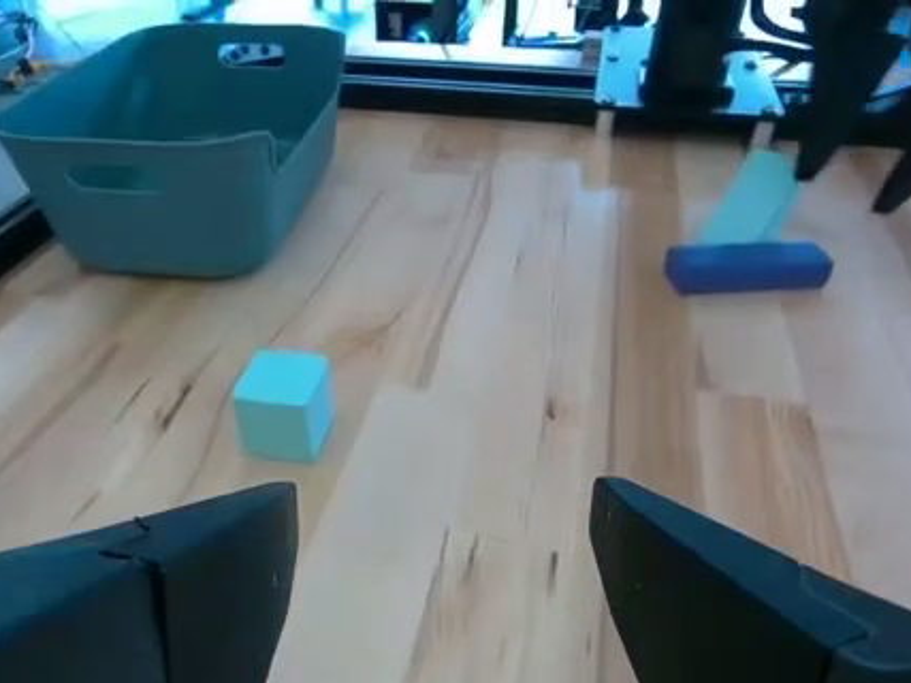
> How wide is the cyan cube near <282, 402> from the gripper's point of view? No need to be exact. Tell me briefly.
My estimate is 4 centimetres.
